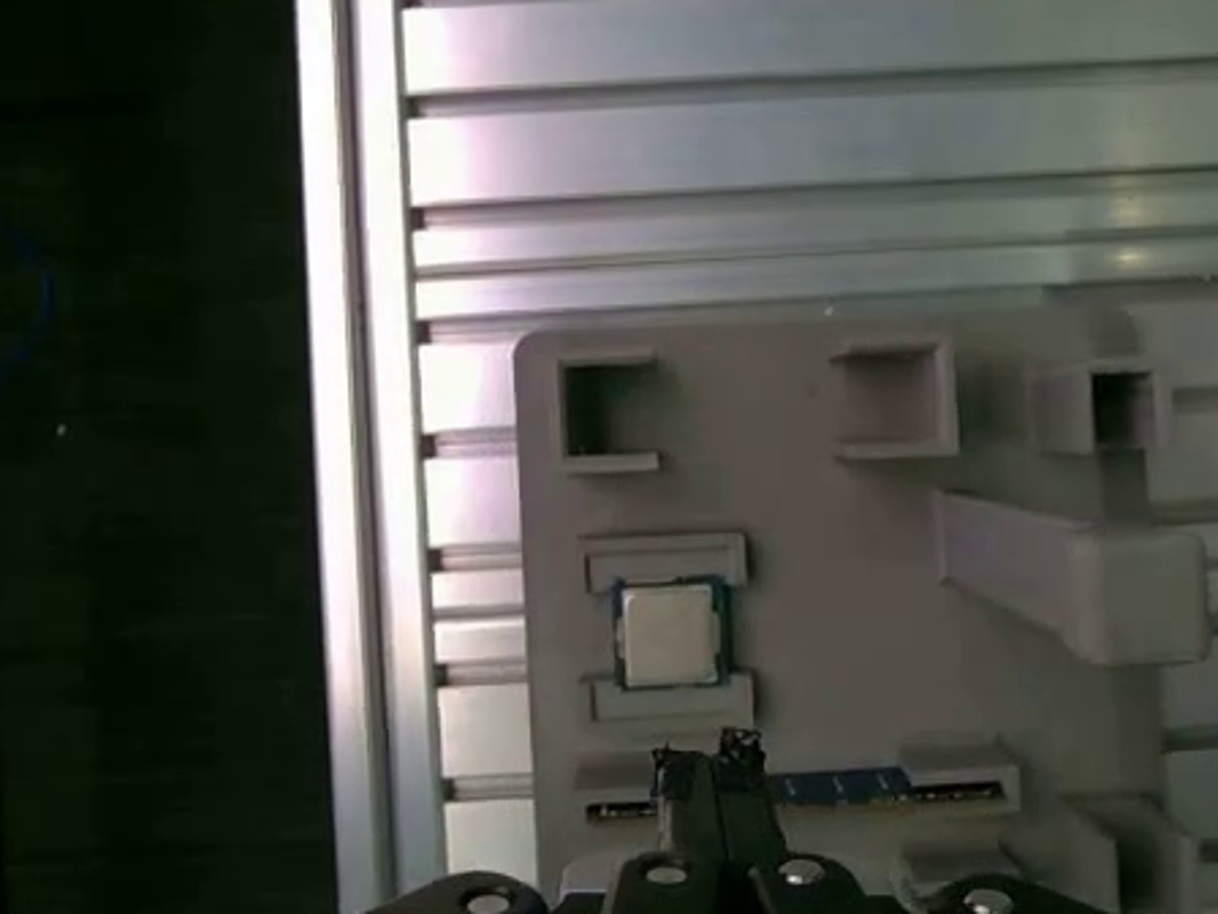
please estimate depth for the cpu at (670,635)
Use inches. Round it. 14 in
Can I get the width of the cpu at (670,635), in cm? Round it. 4 cm
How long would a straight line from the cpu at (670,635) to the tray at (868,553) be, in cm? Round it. 7 cm
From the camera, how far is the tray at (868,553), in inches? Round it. 15 in
